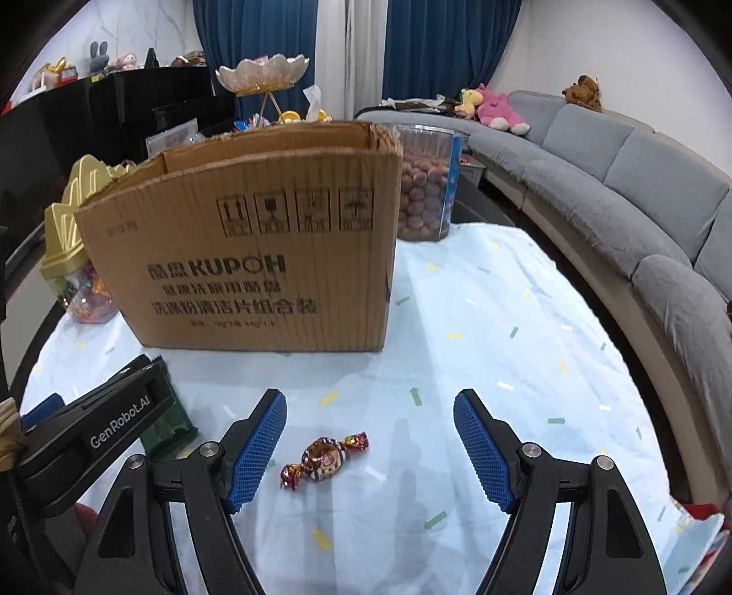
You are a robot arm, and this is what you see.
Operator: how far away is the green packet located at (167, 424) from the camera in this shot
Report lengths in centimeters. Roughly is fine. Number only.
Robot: 15
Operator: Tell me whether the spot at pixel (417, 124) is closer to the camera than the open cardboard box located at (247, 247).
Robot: nope
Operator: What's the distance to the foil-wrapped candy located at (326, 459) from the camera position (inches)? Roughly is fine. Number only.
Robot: 6
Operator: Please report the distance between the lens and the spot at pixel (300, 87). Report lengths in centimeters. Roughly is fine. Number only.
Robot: 172
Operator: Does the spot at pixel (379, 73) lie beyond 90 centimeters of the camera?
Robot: yep
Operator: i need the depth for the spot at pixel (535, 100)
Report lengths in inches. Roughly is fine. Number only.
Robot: 58
